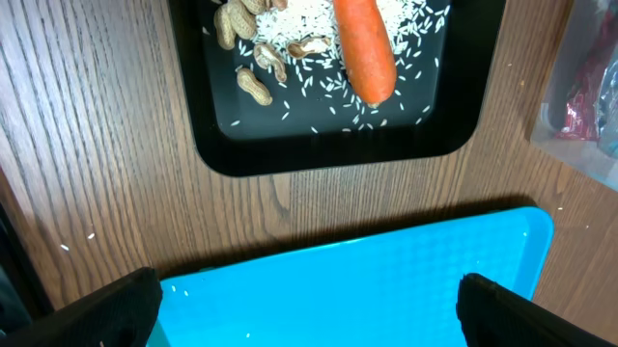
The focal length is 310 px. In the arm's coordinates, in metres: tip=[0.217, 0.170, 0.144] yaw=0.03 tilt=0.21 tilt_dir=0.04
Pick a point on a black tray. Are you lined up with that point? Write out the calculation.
Black tray: at (271, 145)
Spot straight below the gripper: (266, 131)
Offset right in the picture: about 0.003 m
Offset up in the picture: about -0.009 m
Picture right, in the arm's axes = (cos(yaw), sin(yaw)) = (cos(0.03), sin(0.03)) = (1.000, 0.030)
Picture up, in the arm's axes = (-sin(yaw), cos(yaw)) = (-0.030, 1.000)
Move = offset right * picture right + offset up * picture up = 0.003 * (1.000, 0.030) + (-0.009) * (-0.030, 1.000) = (0.003, -0.009) m
Target = tip + move = (0.217, 0.170) + (0.003, -0.009) = (0.220, 0.161) m
Length of the move = sqrt(0.003^2 + (-0.009)^2) = 0.009 m
Lined up (within 0.02 m)? 0.009 < 0.02, so yes
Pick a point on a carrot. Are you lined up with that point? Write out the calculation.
Carrot: at (365, 43)
Spot straight below the gripper: (266, 131)
Offset right in the picture: about 0.059 m
Offset up in the picture: about 0.061 m
Picture right, in the arm's axes = (cos(yaw), sin(yaw)) = (cos(0.03), sin(0.03)) = (1.000, 0.030)
Picture up, in the arm's axes = (-sin(yaw), cos(yaw)) = (-0.030, 1.000)
Move = offset right * picture right + offset up * picture up = 0.059 * (1.000, 0.030) + 0.061 * (-0.030, 1.000) = (0.057, 0.063) m
Target = tip + move = (0.217, 0.170) + (0.057, 0.063) = (0.274, 0.233) m
Length of the move = sqrt(0.057^2 + 0.063^2) = 0.085 m
Lined up (within 0.02 m)? 0.085 >= 0.02, so no
